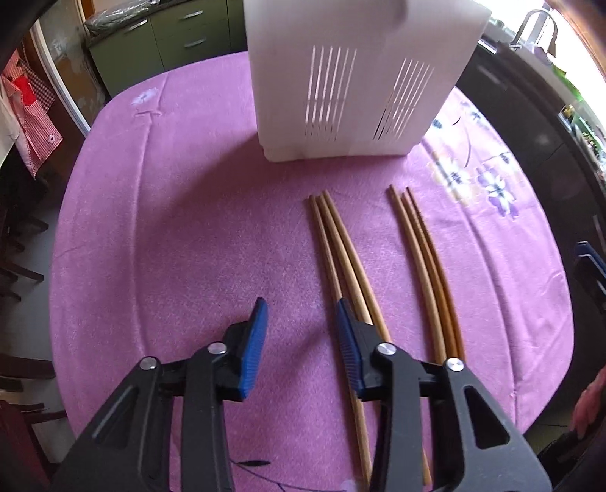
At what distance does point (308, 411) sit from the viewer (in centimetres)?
11.3

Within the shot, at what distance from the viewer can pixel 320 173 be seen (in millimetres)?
171

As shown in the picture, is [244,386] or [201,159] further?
[201,159]

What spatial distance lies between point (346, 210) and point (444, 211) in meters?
0.089

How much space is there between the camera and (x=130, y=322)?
12.3cm

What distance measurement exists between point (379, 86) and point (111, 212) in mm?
225

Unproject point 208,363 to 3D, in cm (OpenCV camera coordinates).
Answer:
(-3.2, 4.0, 6.9)

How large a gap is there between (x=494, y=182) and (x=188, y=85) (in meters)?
0.392

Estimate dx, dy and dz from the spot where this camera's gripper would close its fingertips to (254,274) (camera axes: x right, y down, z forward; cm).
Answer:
(-2.8, -1.9, 1.1)

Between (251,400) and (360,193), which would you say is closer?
(251,400)

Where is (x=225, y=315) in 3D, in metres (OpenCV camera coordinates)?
(-0.045, 0.040, 0.131)

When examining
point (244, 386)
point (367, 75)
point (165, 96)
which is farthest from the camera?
point (165, 96)

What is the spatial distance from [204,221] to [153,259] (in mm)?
46

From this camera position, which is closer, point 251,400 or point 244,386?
point 244,386

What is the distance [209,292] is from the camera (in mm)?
135

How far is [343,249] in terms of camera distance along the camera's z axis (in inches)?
5.78

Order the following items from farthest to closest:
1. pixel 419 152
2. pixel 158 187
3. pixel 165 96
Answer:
pixel 165 96 → pixel 419 152 → pixel 158 187

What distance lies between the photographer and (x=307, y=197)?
0.163 meters

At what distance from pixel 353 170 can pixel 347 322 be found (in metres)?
0.122

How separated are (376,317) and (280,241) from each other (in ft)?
0.253

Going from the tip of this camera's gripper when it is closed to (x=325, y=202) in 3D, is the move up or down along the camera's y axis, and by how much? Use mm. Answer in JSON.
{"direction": "up", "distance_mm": 67}

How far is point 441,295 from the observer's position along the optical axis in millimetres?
138

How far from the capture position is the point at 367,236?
0.508ft

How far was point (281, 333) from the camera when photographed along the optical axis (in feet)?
0.425

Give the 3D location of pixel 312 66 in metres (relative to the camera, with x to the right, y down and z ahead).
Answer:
(0.006, -0.096, 0.095)

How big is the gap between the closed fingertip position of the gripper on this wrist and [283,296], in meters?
0.013

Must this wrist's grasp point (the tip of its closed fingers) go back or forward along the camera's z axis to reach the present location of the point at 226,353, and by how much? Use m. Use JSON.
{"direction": "back", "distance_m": 0.054}
